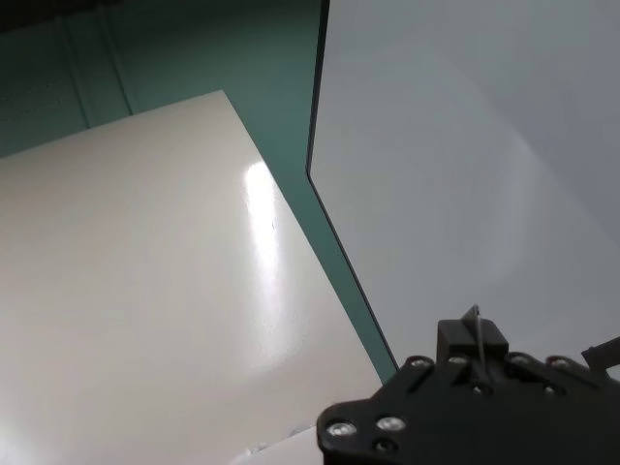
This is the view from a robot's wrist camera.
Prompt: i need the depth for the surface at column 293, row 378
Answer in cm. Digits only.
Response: 119.1

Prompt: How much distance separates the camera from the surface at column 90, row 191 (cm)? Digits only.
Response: 154.5

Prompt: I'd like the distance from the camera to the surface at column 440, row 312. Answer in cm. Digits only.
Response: 63.1

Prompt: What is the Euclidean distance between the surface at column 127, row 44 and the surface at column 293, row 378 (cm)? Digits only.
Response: 131.7

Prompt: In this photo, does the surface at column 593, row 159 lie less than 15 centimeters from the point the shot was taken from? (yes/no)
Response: No

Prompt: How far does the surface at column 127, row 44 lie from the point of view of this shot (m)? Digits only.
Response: 1.935

